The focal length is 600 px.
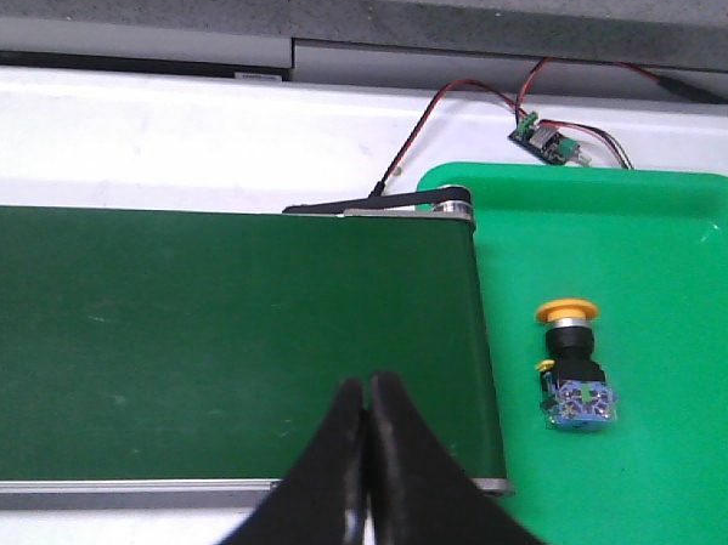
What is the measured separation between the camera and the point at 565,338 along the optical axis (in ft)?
1.189

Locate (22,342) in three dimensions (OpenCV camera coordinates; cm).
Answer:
(-16.3, 3.4, 28.9)

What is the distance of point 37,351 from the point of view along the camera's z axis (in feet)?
0.944

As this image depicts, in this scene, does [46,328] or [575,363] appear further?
[575,363]

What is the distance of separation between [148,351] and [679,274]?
357 mm

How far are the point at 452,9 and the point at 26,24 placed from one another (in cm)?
31.5

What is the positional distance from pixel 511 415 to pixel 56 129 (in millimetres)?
377

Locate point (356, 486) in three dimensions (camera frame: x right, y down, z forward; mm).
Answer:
(-1, 27, 77)

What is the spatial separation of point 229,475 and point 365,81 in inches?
13.48

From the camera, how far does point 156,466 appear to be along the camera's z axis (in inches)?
10.59

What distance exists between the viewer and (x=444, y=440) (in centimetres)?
28.6

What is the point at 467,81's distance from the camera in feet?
1.591

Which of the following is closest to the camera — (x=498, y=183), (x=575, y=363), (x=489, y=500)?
(x=489, y=500)

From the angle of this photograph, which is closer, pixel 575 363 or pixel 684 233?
pixel 575 363

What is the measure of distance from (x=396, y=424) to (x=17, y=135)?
0.447 meters

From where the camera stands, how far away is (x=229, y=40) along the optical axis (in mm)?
465

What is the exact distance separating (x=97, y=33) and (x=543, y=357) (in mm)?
402

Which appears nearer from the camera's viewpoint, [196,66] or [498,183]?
[498,183]

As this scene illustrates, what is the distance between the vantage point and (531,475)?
34.7 cm

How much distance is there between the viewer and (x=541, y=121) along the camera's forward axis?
0.475 metres

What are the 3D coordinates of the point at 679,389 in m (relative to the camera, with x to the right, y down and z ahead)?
(0.200, 0.074, 0.383)

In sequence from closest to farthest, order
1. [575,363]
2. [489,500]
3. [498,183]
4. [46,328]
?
[489,500] < [46,328] < [575,363] < [498,183]

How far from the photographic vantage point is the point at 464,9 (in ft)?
1.378
